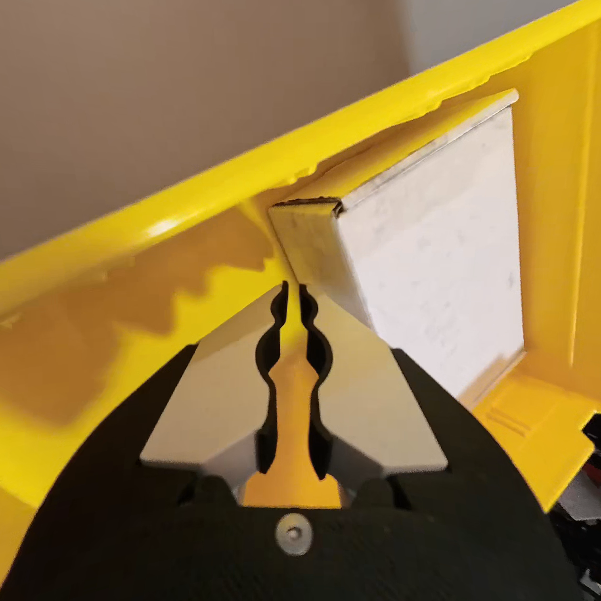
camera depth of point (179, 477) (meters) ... 0.060
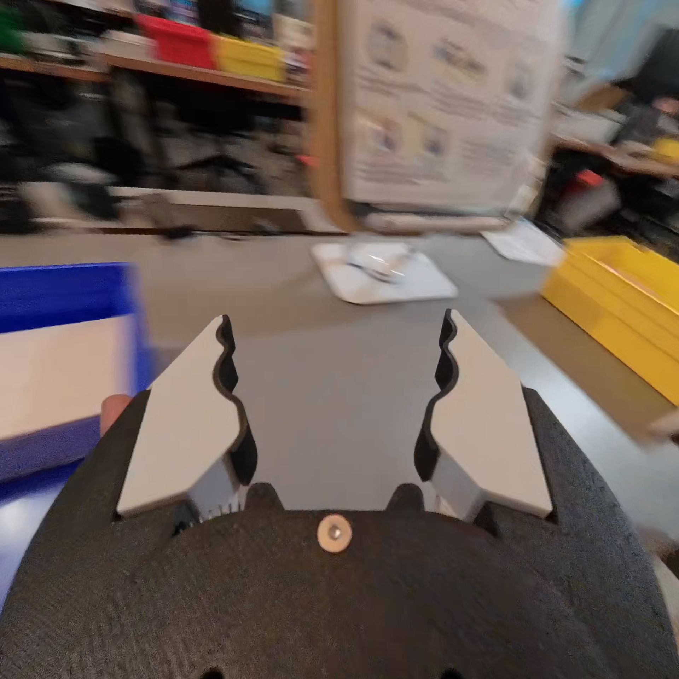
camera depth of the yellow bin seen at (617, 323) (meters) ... 0.460
